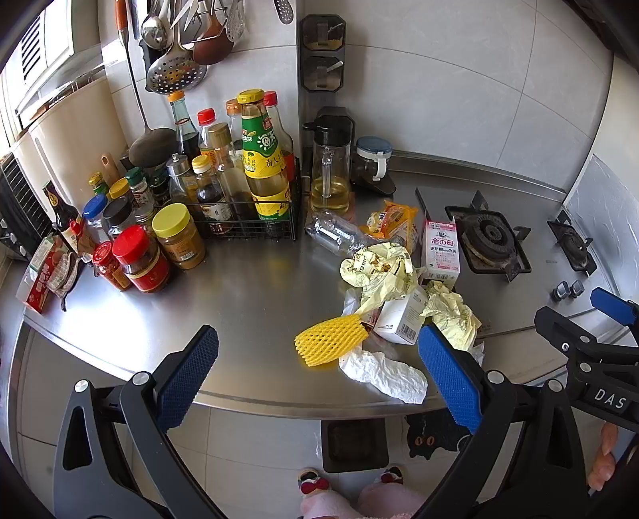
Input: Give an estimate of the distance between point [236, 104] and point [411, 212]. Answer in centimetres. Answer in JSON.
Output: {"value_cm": 34.3}
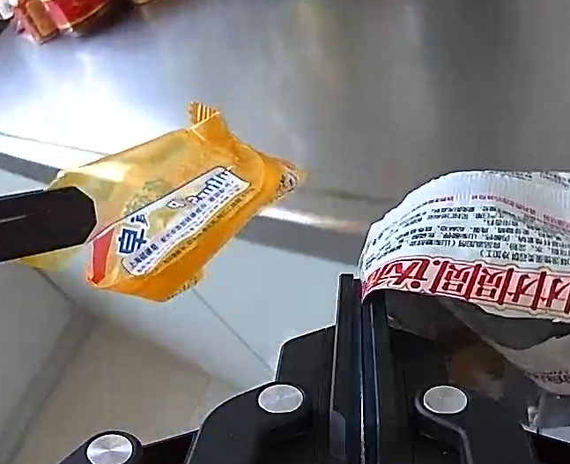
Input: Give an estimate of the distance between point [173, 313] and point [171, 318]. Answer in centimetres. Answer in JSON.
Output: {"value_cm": 3.9}
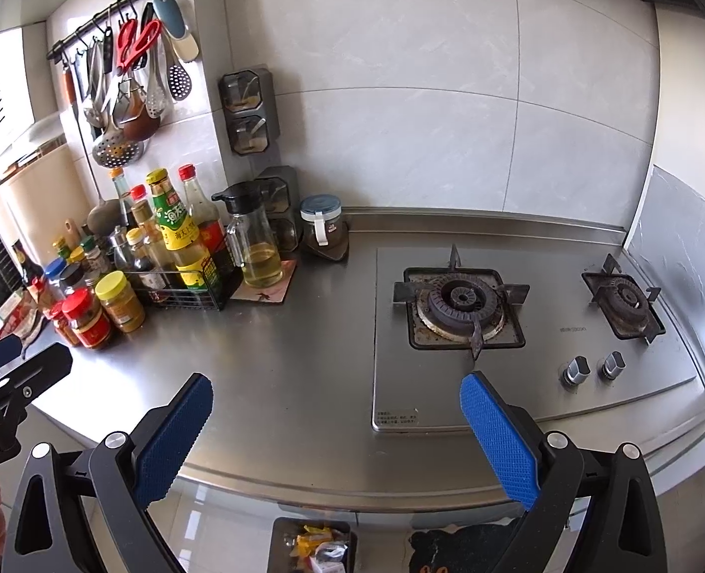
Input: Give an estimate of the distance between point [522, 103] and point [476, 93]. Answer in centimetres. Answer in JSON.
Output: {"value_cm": 11.0}
